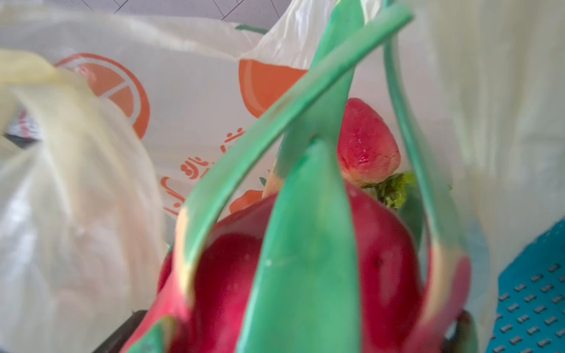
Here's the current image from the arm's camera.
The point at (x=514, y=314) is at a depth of 0.22 m.
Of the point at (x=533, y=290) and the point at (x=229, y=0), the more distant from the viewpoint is the point at (x=229, y=0).
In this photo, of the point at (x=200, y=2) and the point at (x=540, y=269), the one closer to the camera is the point at (x=540, y=269).
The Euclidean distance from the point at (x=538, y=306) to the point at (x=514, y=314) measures 0.02 m.
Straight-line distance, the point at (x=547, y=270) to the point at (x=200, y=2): 0.61 m.
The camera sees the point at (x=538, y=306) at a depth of 0.22 m.
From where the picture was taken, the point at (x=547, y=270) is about 0.22 m away.
